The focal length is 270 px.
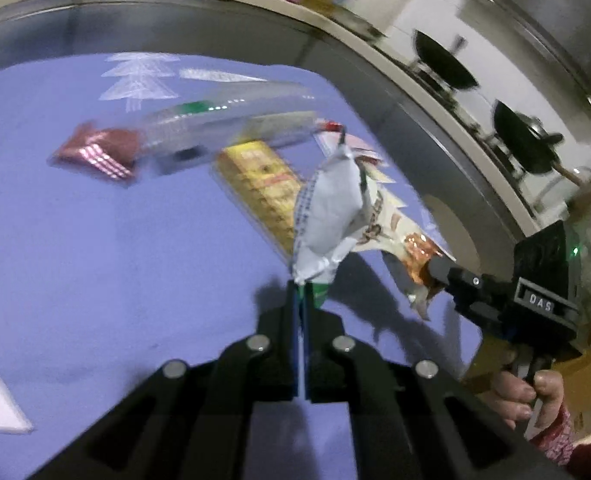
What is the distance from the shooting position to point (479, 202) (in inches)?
23.97

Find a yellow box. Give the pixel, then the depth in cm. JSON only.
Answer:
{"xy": [264, 181], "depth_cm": 22.2}

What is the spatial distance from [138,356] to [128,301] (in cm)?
3.6

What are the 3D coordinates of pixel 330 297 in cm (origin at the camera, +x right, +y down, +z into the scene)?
(3.1, 5.2, 23.2)

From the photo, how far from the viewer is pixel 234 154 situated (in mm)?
222

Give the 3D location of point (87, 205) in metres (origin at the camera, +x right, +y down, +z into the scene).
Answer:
(-0.157, -0.024, 0.155)

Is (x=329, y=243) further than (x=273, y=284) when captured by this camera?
No

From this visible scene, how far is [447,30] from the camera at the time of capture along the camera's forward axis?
2.577ft

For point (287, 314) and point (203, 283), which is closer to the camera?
point (287, 314)

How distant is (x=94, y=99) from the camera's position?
0.198 m

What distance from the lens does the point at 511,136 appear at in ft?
2.002

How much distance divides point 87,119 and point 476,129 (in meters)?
0.918

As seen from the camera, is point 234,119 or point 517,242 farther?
point 517,242

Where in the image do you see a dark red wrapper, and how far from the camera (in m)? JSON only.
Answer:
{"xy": [100, 153], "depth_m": 0.160}

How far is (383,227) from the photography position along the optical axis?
176 millimetres

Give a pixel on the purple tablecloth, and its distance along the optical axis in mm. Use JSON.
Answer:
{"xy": [100, 267], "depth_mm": 143}

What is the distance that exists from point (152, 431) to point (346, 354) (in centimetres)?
5.7

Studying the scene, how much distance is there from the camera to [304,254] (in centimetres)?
11.1

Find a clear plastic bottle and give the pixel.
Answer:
(225, 125)

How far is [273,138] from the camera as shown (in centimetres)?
26.6

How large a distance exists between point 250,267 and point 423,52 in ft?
3.062
